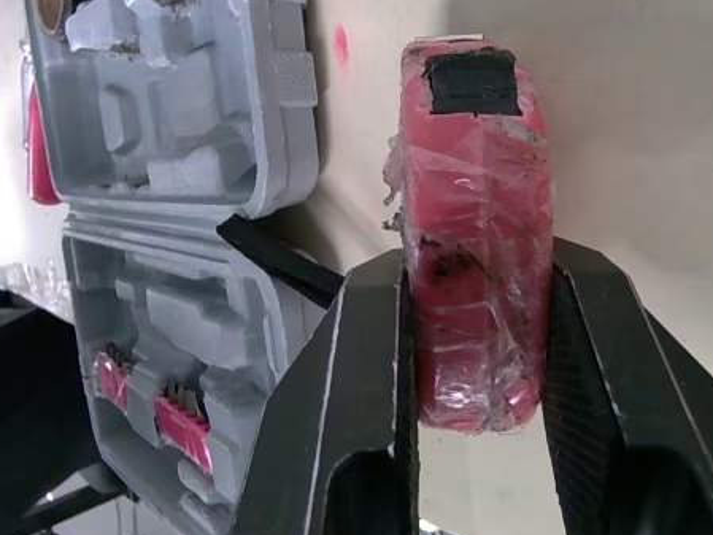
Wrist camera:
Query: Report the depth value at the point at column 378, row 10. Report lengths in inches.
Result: approx. 5.6 in
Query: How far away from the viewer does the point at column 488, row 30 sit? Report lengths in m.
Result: approx. 0.119 m
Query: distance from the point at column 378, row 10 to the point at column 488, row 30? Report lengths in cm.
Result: approx. 3.3 cm
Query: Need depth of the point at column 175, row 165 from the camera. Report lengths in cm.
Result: approx. 19.7 cm
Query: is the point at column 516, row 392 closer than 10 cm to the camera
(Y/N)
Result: Y
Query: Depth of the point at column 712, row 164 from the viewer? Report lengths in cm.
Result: approx. 9.1 cm
